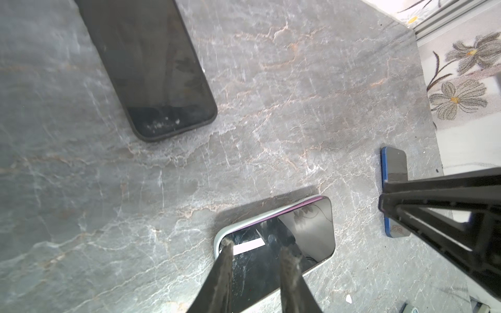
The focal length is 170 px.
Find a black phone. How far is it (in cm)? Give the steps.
Pixel: (138, 33)
Edges: (108, 75), (191, 42)
Apparent size = √((191 − 108)² + (75 − 42)²) = 89 px
Physical size ≈ 7.6 cm
Distance from the camera = focal length × physical size / apparent size = 170 × 7.6 / 89 = 14.5 cm
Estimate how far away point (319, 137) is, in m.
0.25
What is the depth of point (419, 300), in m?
0.32
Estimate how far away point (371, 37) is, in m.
0.36
